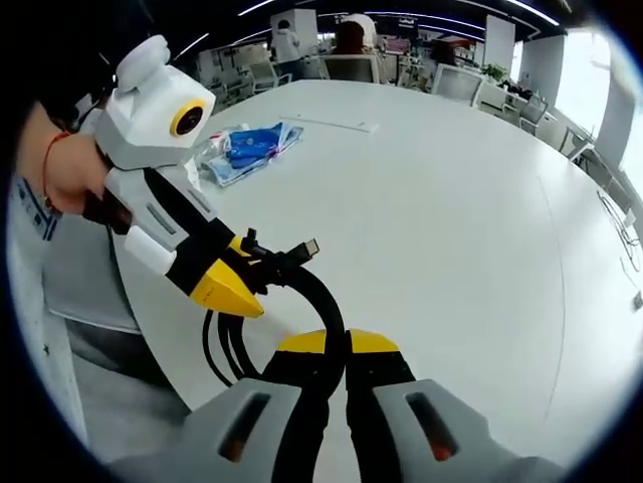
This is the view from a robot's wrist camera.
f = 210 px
Given the spot at (322, 153) and the large white round table seen at (432, 201), return the one closer to the camera.
the large white round table seen at (432, 201)
Could you estimate how far the spot at (299, 199) is from the camera?
~30.3 cm
Need depth of the spot at (239, 154) from the camera.
~37.7 cm
What's the range from the camera to the spot at (339, 66)?
~123.5 cm
Need depth of the spot at (356, 95) from the camera.
~67.9 cm
Pick the nearer of the spot at (424, 99) and the spot at (273, 183).
the spot at (273, 183)
Please estimate how far the large white round table seen at (432, 201) lies from the spot at (273, 183).
~25.1 cm
